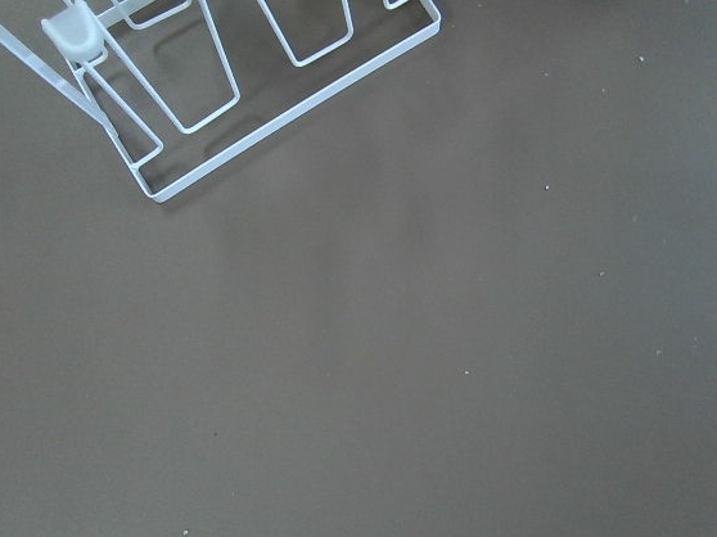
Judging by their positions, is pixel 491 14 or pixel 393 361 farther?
pixel 491 14

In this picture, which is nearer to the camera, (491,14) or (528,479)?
(528,479)

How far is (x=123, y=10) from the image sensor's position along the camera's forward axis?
41.2cm

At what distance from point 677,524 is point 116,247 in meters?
0.397

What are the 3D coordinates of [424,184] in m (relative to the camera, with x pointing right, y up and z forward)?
(0.044, 0.056, 0.396)

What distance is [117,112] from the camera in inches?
16.25

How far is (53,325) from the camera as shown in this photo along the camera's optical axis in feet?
1.297

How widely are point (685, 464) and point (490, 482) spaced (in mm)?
121

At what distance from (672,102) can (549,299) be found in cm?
15.8

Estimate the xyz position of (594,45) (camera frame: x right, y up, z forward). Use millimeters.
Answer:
(160, 151, 402)

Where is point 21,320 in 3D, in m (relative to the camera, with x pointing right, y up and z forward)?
(-0.221, -0.034, 0.397)

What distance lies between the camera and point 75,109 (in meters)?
0.416

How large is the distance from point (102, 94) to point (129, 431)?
227mm

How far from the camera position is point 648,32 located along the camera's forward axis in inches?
15.82

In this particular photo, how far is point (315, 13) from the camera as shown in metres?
0.415

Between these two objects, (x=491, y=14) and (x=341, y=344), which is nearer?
(x=341, y=344)

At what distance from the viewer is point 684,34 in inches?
15.76

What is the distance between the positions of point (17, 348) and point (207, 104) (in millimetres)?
204

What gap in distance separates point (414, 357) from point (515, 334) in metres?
0.067

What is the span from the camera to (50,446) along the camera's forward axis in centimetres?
38.5

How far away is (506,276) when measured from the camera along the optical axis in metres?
0.384
